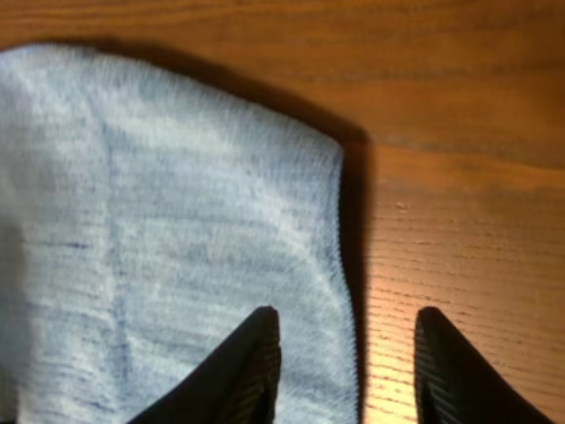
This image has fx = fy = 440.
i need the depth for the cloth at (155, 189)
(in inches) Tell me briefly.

About 9.3 inches from the camera.

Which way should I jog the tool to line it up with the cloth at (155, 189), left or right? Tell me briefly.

Left!

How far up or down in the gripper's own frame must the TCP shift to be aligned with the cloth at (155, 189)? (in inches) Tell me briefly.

Go 1.2 inches down.

